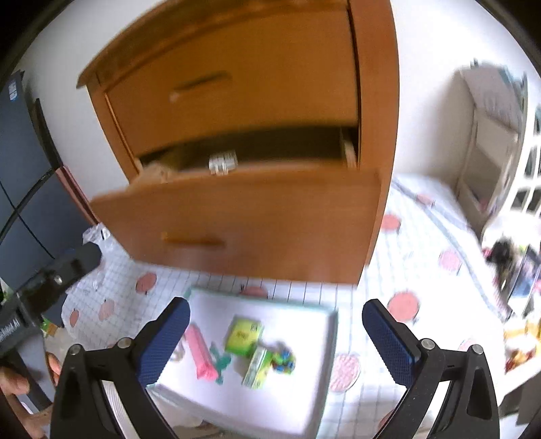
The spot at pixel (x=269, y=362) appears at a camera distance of 27 centimeters.
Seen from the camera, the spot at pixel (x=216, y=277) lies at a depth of 42 centimeters.
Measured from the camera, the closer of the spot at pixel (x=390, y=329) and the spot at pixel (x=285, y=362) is the spot at pixel (x=390, y=329).
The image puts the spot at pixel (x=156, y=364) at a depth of 6 centimeters.
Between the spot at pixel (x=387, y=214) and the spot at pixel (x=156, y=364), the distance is 58 centimeters.
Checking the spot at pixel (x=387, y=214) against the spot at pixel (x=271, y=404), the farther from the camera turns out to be the spot at pixel (x=387, y=214).
